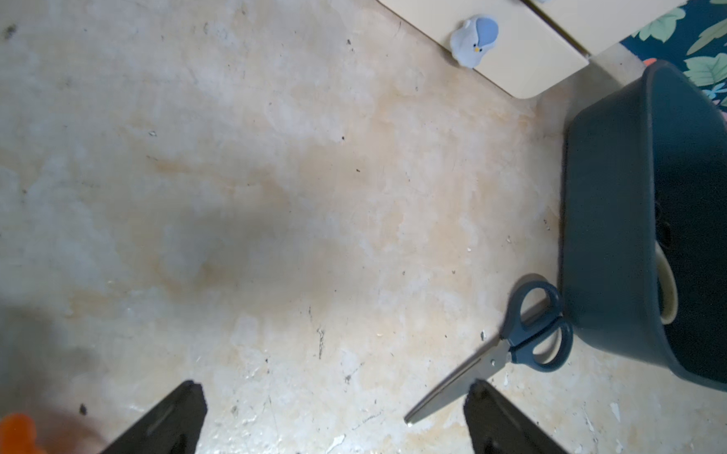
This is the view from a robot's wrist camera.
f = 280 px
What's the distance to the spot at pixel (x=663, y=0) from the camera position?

189 mm

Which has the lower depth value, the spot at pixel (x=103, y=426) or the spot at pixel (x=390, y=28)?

the spot at pixel (x=103, y=426)

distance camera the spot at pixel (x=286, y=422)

146 mm

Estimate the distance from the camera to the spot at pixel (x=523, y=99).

282 mm

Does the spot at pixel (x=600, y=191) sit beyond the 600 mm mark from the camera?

no

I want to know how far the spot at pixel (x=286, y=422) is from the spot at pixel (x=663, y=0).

322 mm

